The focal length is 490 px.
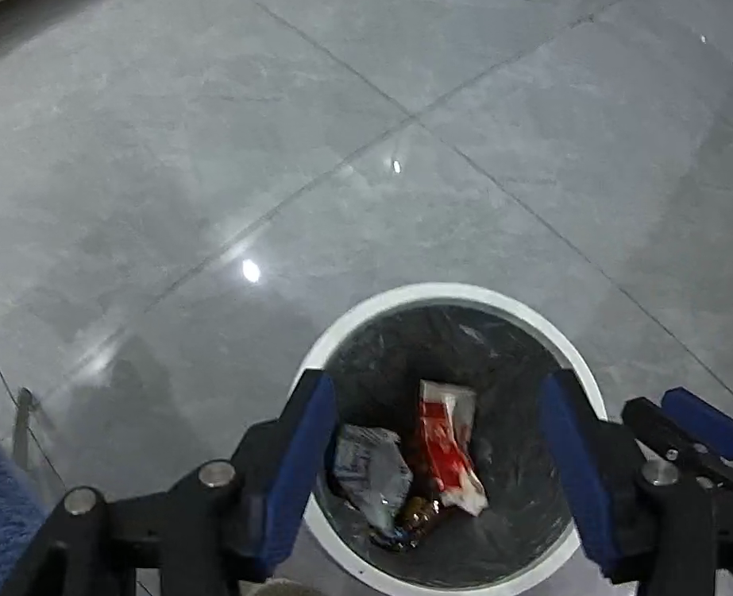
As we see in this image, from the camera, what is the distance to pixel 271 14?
0.932 m

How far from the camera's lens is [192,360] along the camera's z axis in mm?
603

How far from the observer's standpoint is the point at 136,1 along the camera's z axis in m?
0.910

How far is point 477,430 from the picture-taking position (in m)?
0.511

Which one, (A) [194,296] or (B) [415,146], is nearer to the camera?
(A) [194,296]

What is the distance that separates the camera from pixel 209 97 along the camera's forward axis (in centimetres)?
80.2

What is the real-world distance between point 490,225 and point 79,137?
2.405ft

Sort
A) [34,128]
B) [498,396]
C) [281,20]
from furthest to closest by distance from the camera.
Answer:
1. [281,20]
2. [34,128]
3. [498,396]

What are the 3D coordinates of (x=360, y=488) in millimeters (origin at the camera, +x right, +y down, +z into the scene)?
(-10, 191, 467)

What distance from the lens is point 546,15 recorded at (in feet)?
3.630

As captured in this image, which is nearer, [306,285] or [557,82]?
[306,285]

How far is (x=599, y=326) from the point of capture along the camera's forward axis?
705 mm

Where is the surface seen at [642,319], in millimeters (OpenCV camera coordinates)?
(456, 43, 721)

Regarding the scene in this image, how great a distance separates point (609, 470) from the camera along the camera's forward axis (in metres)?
0.077

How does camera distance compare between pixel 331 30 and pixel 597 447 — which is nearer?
pixel 597 447

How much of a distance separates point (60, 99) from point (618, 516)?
3.376ft

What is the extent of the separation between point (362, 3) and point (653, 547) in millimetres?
1181

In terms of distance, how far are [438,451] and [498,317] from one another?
15.9 centimetres

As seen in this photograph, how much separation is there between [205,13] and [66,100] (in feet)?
1.200

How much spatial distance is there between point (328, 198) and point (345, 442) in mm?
392

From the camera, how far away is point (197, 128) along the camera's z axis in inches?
30.12

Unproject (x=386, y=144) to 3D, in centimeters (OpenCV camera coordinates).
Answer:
(3.0, -26.1, 80.5)

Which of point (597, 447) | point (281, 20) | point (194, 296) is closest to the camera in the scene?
point (597, 447)
